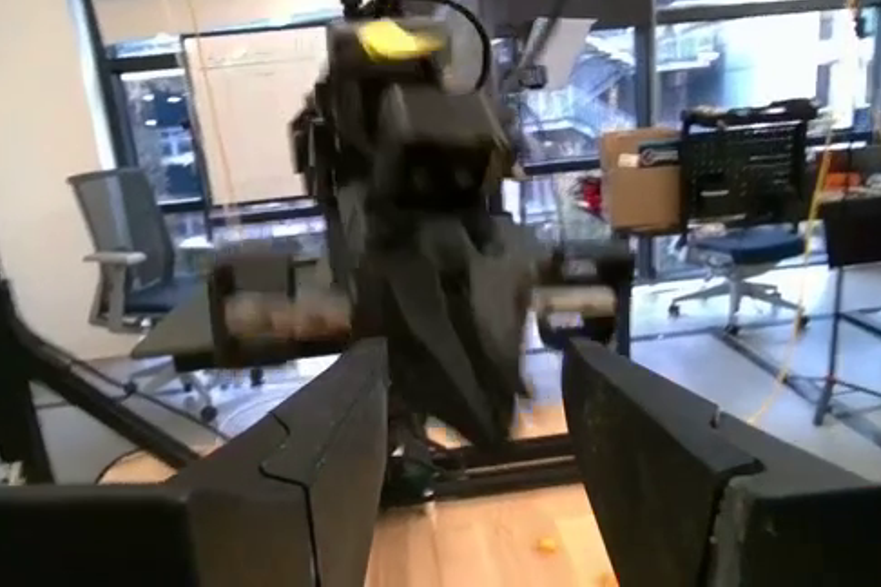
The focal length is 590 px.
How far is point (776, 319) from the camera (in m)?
3.212
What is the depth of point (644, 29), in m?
3.489
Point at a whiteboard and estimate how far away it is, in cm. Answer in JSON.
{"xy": [261, 64], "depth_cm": 304.4}
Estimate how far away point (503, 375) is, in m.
0.211
